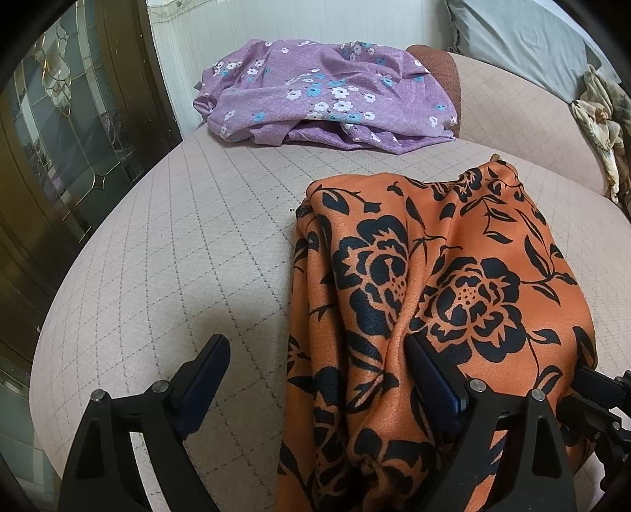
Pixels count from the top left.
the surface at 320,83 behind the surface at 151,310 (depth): 12.0 centimeters
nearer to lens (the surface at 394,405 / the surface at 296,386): The surface at 394,405
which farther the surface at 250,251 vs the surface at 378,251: The surface at 250,251
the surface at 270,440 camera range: 10.7 centimeters
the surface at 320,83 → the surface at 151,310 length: 36.8 centimeters
